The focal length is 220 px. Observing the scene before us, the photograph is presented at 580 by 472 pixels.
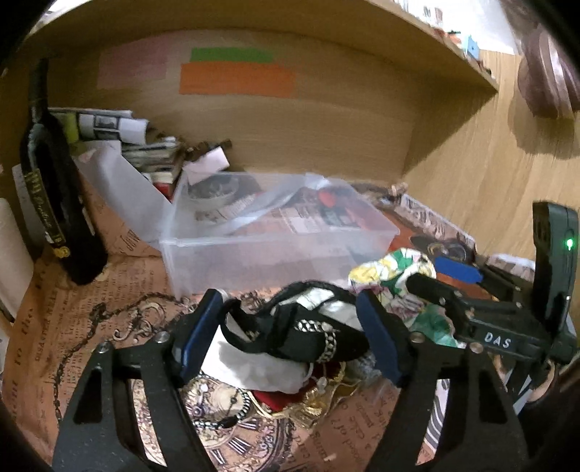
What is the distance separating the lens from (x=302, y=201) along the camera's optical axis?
0.412 m

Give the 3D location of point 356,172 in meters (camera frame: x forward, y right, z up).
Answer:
(0.493, 0.157, 0.144)

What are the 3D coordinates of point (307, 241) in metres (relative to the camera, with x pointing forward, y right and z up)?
(0.211, 0.017, -0.007)

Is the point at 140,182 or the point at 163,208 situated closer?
the point at 140,182

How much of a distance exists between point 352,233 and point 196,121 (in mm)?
331

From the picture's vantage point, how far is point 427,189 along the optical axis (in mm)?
441

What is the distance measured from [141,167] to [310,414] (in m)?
0.337

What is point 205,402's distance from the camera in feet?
0.410

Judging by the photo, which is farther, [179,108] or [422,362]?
[179,108]

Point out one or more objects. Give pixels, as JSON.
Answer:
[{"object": "clear plastic box", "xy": [274, 250]}, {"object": "silver chain", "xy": [330, 345]}, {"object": "dark wine bottle", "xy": [54, 196]}]

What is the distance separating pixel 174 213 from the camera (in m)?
0.197

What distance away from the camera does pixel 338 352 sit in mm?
126

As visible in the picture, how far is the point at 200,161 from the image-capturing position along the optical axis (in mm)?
319

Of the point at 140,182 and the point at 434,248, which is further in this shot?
the point at 434,248

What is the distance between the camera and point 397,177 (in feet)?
1.723

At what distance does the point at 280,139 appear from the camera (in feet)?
1.333

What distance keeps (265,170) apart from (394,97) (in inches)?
13.49

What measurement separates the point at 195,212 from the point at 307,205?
20.5 centimetres
